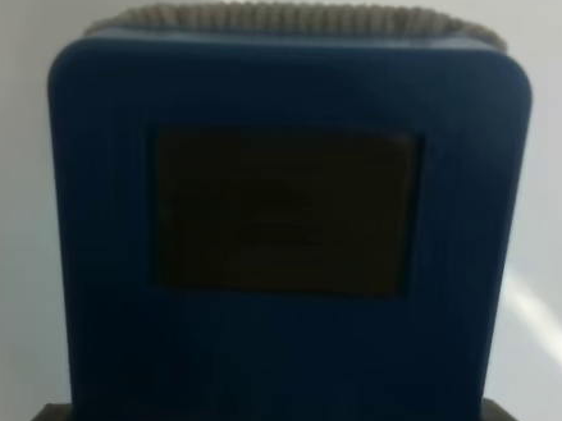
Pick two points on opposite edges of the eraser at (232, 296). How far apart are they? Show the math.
Physical size ~ 5.3 cm
Edge pixels: (64, 296), (498, 296)
Size in pixels = 498 - 64 = 434 px
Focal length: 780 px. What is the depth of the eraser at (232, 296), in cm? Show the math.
Distance = focal length * physical size / size in pixels = 780 * 5.3 / 434 = 9.5 cm
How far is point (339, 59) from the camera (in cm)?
8.4
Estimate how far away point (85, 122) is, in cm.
8.8
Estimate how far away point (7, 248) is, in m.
0.231
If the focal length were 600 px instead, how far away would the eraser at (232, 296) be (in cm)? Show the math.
Distance = focal length * physical size / size in pixels = 600 * 5.3 / 434 = 7.3 cm
